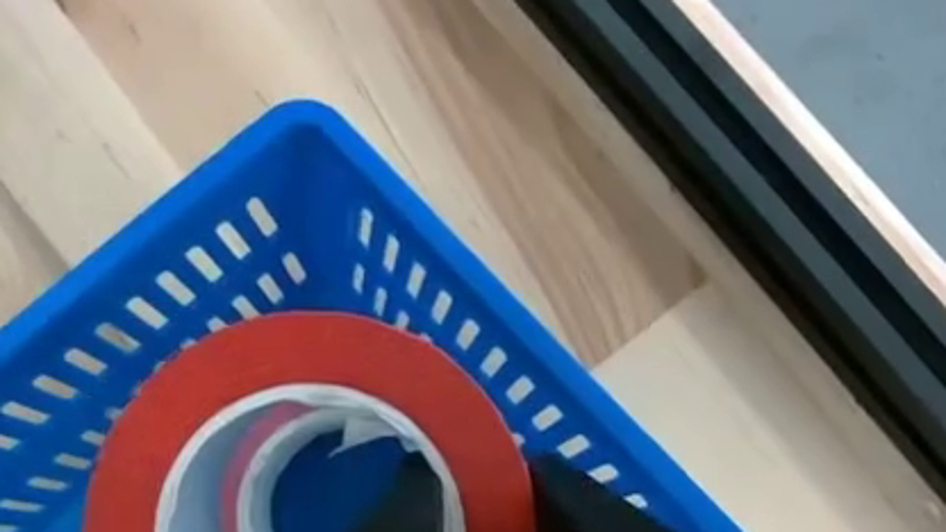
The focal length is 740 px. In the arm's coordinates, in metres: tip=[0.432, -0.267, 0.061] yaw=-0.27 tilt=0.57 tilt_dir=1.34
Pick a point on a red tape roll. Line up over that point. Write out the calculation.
Red tape roll: at (301, 364)
Going straight down, the gripper lands at: (499, 495)
Gap right in the picture ≈ -0.027 m
Gap up in the picture ≈ 0.016 m
Picture right, in the arm's axes = (cos(yaw), sin(yaw)) = (cos(-0.27), sin(-0.27)) = (0.964, -0.267)
Picture up, in the arm's axes = (-sin(yaw), cos(yaw)) = (0.267, 0.964)
Move = gap right * picture right + gap up * picture up = -0.027 * (0.964, -0.267) + 0.016 * (0.267, 0.964) = (-0.022, 0.023) m
New position = tip + move = (0.432, -0.267) + (-0.022, 0.023) = (0.410, -0.244) m
Length of the move = sqrt((-0.022)^2 + 0.023^2) = 0.032 m
Lined up before moving (within 0.02 m)? 0.032 >= 0.02, so no
